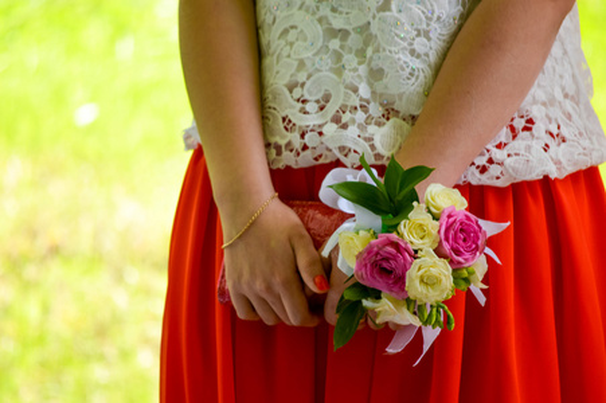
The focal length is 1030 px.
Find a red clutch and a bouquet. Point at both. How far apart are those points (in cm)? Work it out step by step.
Red clutch: at (312, 223), depth ≈ 101.6 cm
Bouquet: at (403, 250), depth ≈ 87.3 cm
Difference across the image ≈ 7.9 cm
Depth difference = 101.6 - 87.3 = 14.3 cm
Distance = √(difference across the image² + depth difference²) = √(7.9² + 14.3²) = 16.3 cm
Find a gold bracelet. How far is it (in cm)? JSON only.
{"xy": [250, 220], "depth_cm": 101.4}
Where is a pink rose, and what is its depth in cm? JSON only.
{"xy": [384, 265], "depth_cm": 87.3}
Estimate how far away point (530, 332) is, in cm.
102.9
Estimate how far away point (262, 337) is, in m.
1.08
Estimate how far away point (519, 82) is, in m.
1.00
